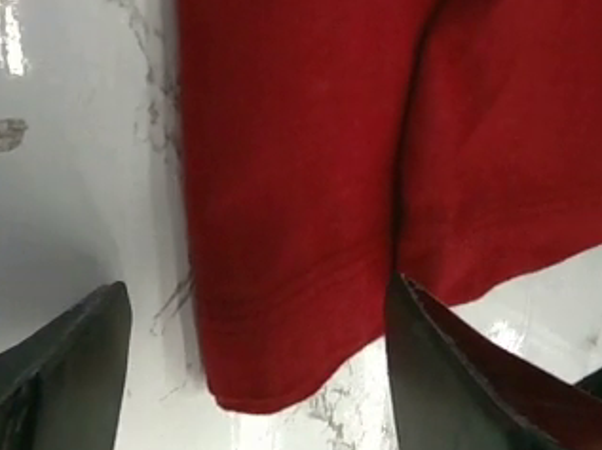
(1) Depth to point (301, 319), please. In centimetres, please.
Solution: 17.3
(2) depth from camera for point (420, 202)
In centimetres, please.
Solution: 18.6
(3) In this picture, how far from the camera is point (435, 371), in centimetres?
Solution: 10.3
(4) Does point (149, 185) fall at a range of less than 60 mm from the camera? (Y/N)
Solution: N
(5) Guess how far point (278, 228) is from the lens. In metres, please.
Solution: 0.161
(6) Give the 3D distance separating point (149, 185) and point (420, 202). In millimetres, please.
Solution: 72
